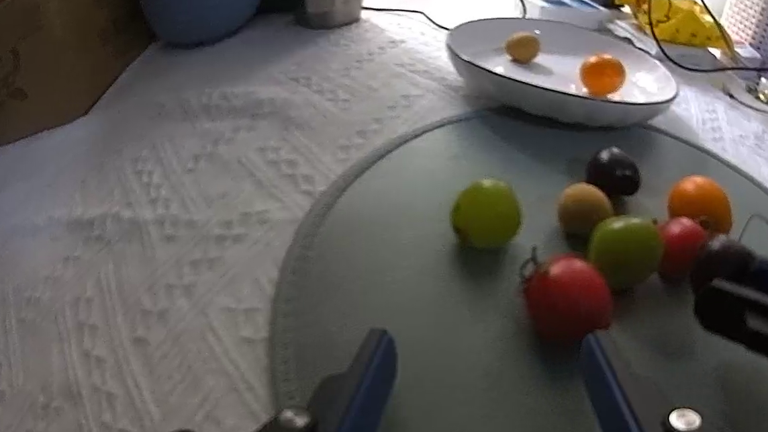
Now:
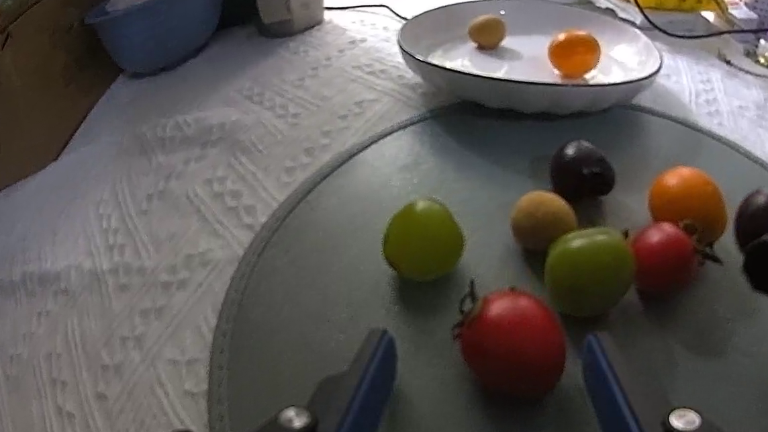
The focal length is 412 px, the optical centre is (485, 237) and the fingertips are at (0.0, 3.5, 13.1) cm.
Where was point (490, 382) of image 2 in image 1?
[550, 333]
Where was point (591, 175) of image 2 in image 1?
[622, 177]
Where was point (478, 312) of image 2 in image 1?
[543, 271]
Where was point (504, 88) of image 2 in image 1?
[547, 96]
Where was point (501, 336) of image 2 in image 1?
[564, 291]
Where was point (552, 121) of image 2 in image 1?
[581, 131]
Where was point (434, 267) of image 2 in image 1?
[498, 236]
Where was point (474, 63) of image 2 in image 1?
[516, 73]
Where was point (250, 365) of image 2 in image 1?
[316, 315]
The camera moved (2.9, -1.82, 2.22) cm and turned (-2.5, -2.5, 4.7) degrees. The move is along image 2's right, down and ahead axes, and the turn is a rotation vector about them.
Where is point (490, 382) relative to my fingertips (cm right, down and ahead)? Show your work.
Same point in image 1: (550, 333)
Lens distortion: small
With the camera's turn undone = (550, 333) rotated by (2.5, 2.5, -4.7) degrees = (575, 309)
Shift in x = 575 − 490 = 85 px
Pixels from centre = 575 − 485 = 90 px
Depth = (focal length × move right − pixels from centre × move ahead) ÷ shift = (412 × 2.9 − 90 × 2.22) ÷ 85 = (1194.8 − 199.8) ÷ 85 = 995 ÷ 85 = 11.7 cm
Right of the camera ≈ 0.2 cm
Down from the camera ≈ 4.3 cm
From the fingertips = (right, down, depth) − fingertips = (0.2, 4.3, 11.7) − (0.0, 3.5, 13.1) = (0.2, 0.8, -1.4) cm
Between the fingers? yes
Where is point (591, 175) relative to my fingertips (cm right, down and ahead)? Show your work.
Same point in image 1: (622, 177)
Lens distortion: too large to triangulate
Estimated depth ≈ 16.9 cm
Right of the camera ≈ 4.5 cm
Down from the camera ≈ -2.6 cm
From the fingertips = (right, down, depth) − fingertips = (4.5, -2.6, 16.9) − (0.0, 3.5, 13.1) = (4.5, -6.1, 3.8) cm
Between the fingers? no
